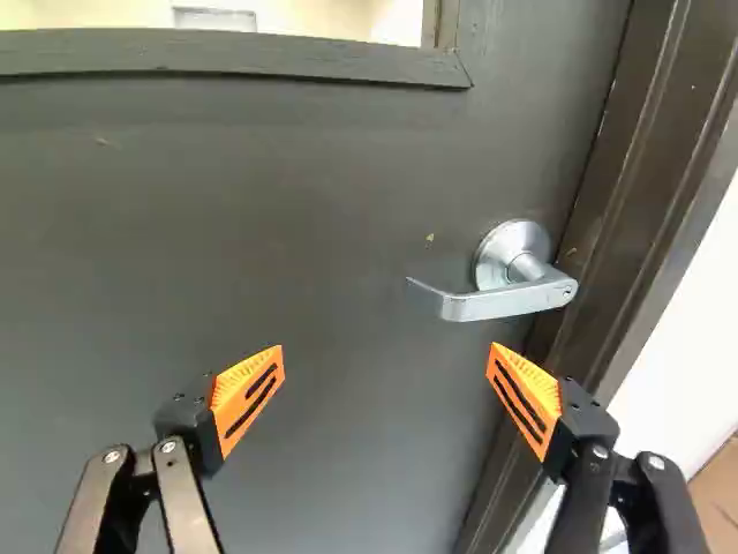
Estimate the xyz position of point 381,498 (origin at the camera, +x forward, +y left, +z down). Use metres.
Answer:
(0.429, -0.004, 0.328)

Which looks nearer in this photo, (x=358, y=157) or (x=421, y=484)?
(x=358, y=157)

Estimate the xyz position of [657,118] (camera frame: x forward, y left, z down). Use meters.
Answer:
(0.202, -0.214, -0.130)

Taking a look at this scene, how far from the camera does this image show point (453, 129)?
0.211m

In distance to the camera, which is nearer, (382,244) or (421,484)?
(382,244)

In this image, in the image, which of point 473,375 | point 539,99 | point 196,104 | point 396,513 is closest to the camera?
point 196,104

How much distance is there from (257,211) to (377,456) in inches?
13.63

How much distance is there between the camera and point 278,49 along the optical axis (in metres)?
0.156

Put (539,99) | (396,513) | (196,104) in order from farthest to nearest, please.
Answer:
(396,513) > (539,99) > (196,104)

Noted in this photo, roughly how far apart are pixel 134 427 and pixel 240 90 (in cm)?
30.8

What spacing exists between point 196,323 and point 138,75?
0.554 feet

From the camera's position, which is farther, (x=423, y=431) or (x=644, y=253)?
(x=423, y=431)

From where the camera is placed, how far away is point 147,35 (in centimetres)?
13.8

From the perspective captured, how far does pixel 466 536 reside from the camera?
580 mm

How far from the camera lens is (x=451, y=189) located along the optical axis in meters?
0.233

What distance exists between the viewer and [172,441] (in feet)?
0.334

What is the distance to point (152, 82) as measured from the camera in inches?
6.05

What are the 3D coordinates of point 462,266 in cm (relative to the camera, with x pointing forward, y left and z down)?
(27.2, -8.3, -2.2)

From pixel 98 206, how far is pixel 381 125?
7.69 inches

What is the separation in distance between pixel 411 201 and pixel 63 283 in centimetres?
26.5

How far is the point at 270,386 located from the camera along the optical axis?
0.168 meters

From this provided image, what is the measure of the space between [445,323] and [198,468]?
243mm

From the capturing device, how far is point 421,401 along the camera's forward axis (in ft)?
1.144
